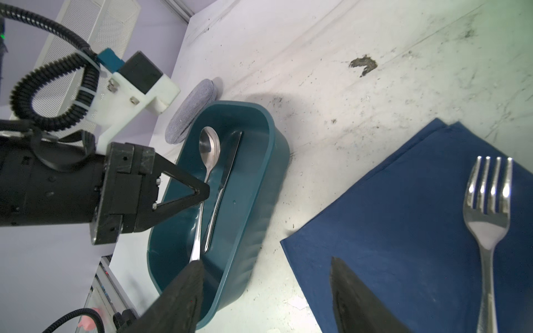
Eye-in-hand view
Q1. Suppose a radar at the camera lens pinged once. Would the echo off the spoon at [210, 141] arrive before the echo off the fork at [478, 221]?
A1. no

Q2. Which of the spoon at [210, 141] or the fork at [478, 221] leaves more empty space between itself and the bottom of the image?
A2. the spoon

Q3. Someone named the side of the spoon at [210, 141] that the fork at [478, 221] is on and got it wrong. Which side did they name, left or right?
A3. left

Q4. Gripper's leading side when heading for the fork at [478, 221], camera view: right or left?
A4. right

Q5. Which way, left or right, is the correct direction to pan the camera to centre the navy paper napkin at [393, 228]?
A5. right

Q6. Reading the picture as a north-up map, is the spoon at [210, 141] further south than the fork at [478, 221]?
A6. no

